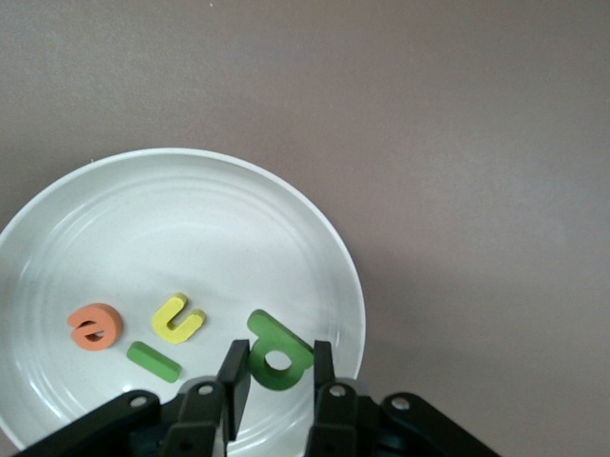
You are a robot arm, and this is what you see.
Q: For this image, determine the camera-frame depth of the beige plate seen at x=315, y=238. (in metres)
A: About 0.204 metres
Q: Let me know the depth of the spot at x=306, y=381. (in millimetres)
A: About 220 millimetres
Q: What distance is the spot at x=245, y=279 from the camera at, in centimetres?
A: About 21.4 centimetres
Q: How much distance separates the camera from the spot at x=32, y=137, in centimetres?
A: About 19.2 centimetres
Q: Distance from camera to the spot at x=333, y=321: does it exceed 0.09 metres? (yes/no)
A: Yes
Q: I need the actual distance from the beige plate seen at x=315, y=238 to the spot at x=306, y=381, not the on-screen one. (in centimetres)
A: About 8.8 centimetres
